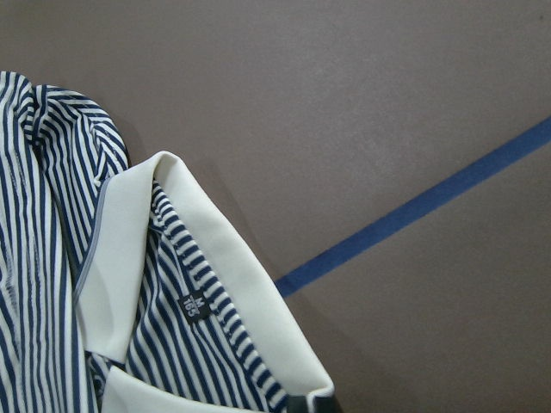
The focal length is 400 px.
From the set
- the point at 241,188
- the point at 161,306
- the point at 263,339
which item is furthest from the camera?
the point at 241,188

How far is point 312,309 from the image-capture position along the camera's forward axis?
0.188 metres

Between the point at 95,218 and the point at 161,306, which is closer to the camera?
the point at 161,306

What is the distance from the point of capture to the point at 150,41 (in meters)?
0.297

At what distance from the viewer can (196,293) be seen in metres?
0.192

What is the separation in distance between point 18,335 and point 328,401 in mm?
170

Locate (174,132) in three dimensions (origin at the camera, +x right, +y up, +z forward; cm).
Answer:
(-6.6, 4.7, 25.7)

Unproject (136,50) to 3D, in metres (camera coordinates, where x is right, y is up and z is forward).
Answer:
(-0.105, 0.117, 0.299)

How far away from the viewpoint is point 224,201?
22.5 centimetres

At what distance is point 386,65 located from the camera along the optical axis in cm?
22.4

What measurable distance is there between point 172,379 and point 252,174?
0.113 m

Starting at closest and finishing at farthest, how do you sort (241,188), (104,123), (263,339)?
(263,339)
(241,188)
(104,123)

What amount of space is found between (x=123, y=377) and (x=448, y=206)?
0.173 metres

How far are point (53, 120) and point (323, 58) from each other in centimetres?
18.3

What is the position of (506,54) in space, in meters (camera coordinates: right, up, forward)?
(0.118, 0.077, 0.203)

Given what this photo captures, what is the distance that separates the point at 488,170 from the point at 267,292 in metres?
0.117

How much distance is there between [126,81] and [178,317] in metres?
0.185

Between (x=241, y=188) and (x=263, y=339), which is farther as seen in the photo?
(x=241, y=188)

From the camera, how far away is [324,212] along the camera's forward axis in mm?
204

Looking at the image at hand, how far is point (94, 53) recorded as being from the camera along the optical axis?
0.314 metres

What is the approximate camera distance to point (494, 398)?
15.4cm

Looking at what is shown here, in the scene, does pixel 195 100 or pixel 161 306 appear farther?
pixel 195 100

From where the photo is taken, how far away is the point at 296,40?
25.2 cm
